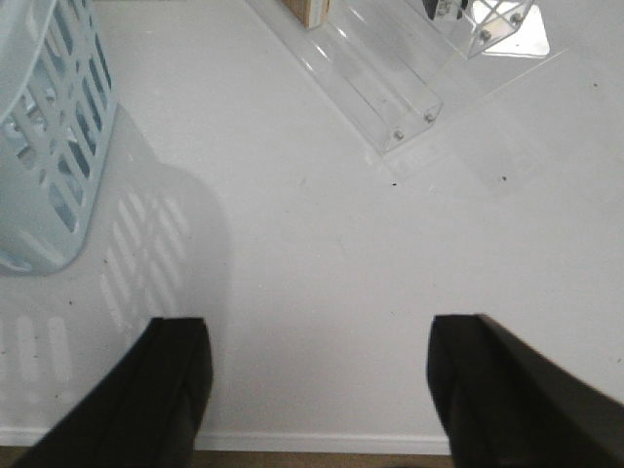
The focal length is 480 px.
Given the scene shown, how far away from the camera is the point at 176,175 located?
14.21 inches

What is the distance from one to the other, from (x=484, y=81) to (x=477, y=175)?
0.099 metres

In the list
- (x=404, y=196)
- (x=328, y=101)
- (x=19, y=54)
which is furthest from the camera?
(x=328, y=101)

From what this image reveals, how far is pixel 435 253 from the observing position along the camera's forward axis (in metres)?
0.347

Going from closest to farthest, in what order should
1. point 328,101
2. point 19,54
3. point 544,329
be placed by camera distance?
1. point 19,54
2. point 544,329
3. point 328,101

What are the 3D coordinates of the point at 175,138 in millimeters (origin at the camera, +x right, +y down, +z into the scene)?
(-104, -65, 375)

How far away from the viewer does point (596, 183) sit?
1.258 feet

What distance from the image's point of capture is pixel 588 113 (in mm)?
415

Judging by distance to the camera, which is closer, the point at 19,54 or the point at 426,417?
the point at 19,54

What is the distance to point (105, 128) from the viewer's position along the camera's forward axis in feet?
1.139

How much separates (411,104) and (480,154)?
0.070m

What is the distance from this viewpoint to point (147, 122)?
1.248 ft

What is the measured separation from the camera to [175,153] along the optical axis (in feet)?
1.212

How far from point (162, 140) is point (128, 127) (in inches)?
1.17

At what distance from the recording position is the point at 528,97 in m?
0.419

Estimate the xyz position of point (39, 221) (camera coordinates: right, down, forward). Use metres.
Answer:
(-0.145, 0.000, 0.261)

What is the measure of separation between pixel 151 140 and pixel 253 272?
0.444 ft

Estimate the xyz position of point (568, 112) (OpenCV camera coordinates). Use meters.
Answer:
(0.222, -0.094, 0.415)

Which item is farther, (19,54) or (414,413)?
(414,413)

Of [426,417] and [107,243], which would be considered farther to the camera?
[107,243]

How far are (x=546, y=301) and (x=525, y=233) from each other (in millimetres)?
52

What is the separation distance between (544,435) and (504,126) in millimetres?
371

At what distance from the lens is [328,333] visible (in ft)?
1.038
